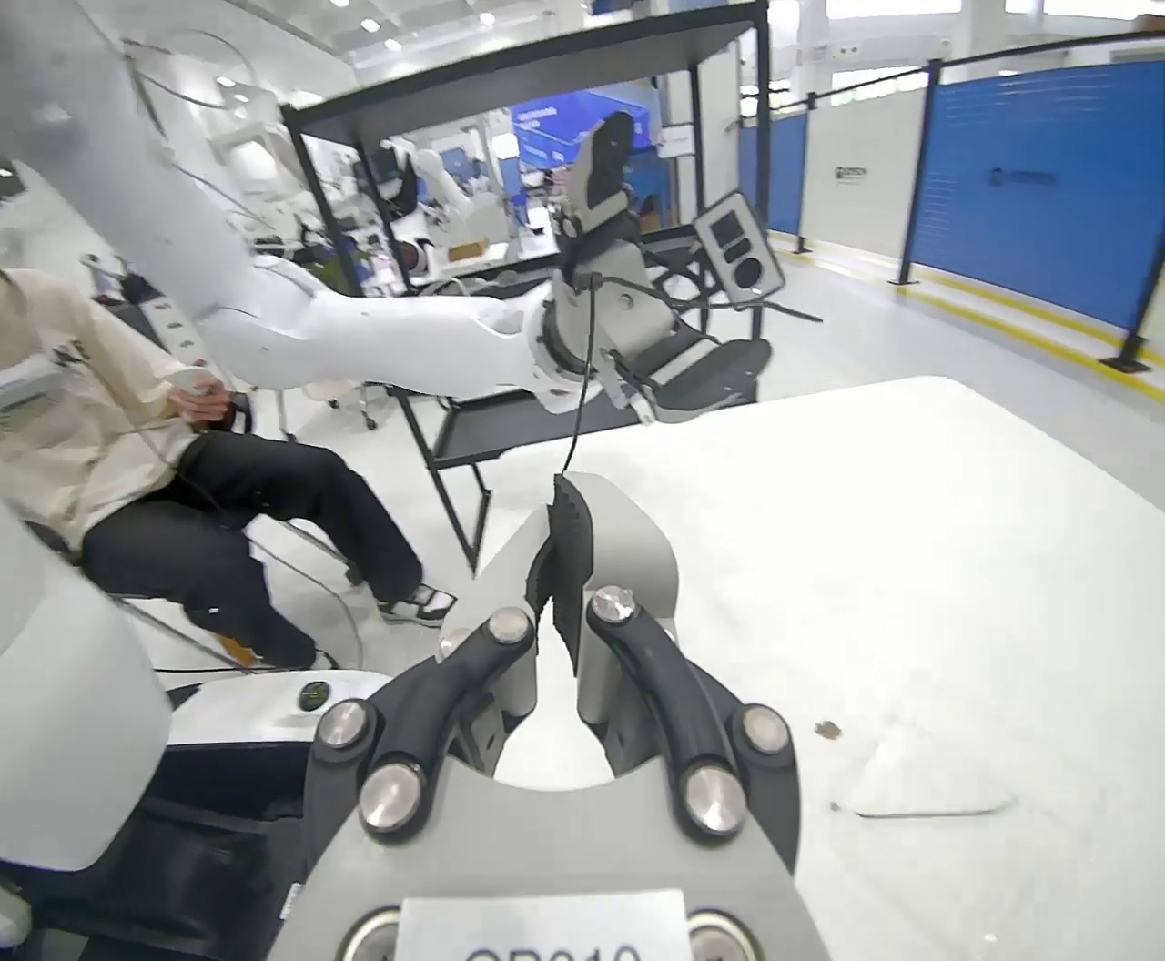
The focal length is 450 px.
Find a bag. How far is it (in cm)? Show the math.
Position in the image: (928, 781)
Edge pixels: (926, 732), (927, 817)
Size in pixels = √((927 − 926)² + (817 − 732)²) = 85 px
Actual size ≈ 4.3 cm
Depth = focal length × actual size / size in pixels = 450 × 4.3 / 85 = 22.8 cm
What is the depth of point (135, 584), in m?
0.61
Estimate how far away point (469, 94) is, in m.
0.65
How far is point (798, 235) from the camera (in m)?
2.33
